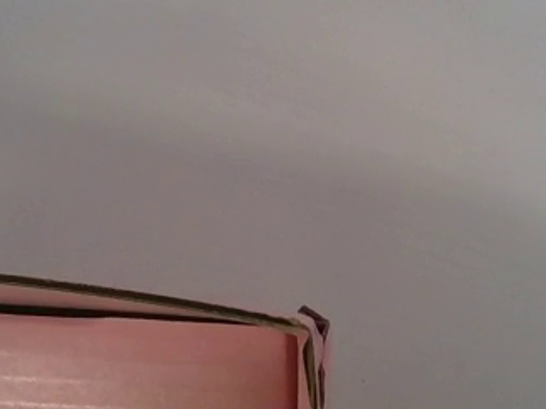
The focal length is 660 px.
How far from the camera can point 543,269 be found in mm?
213

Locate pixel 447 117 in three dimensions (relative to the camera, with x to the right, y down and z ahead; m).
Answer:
(0.063, -0.031, 0.235)

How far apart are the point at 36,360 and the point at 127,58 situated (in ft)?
0.554

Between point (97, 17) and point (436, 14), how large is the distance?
13.2 centimetres

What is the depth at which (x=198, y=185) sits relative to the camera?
231 millimetres

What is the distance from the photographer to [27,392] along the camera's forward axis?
0.105 m

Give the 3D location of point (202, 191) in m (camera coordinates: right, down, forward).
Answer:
(-0.024, -0.004, 0.230)

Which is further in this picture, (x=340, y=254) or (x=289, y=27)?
(x=289, y=27)

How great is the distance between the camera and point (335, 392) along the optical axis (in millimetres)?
203

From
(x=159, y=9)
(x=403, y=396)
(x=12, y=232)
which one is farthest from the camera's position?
(x=159, y=9)

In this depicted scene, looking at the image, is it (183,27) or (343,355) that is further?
(183,27)

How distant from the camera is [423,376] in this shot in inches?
8.00

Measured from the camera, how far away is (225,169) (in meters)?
0.233

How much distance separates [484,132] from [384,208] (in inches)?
1.84

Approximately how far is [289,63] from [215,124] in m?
0.037

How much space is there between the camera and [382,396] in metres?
0.202

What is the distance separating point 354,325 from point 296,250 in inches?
1.22

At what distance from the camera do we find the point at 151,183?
23.3cm

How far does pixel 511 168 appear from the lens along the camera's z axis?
0.227 metres

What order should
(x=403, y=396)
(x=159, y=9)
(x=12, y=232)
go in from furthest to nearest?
(x=159, y=9), (x=12, y=232), (x=403, y=396)

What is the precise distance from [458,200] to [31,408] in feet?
0.525

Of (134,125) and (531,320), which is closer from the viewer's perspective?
(531,320)

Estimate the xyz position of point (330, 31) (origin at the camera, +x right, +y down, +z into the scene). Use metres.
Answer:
(0.022, -0.066, 0.252)
